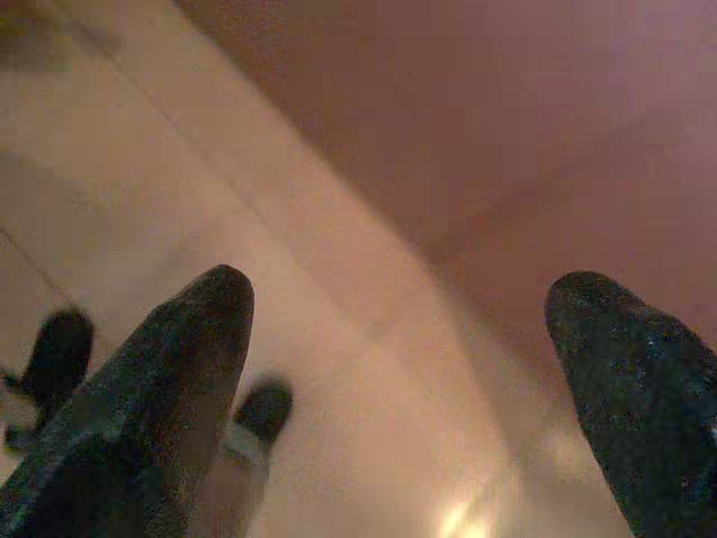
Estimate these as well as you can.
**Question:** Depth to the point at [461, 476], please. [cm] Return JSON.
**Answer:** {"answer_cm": 66.6}

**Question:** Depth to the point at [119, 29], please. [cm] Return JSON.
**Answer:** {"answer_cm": 84.7}

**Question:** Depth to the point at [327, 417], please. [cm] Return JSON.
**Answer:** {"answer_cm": 65.6}

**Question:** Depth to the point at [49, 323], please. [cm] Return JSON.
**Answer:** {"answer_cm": 63.4}

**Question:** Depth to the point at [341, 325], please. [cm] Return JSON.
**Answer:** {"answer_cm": 68.1}

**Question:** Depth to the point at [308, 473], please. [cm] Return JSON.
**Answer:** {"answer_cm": 63.9}

